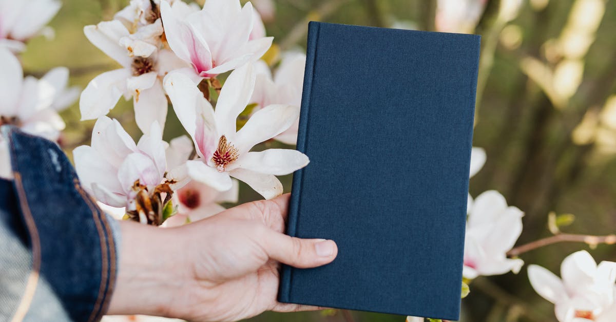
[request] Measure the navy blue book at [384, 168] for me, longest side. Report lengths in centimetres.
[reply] I make the navy blue book at [384, 168] about 20.3 cm.
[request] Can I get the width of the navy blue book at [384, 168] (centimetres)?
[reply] 12.4 cm, roughly.
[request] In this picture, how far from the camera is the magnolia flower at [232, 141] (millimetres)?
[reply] The camera is 522 mm from the magnolia flower at [232, 141].
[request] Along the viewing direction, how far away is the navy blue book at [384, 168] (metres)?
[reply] The navy blue book at [384, 168] sits about 0.553 m away.
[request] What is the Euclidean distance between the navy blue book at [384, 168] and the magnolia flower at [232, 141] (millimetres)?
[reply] 112 mm
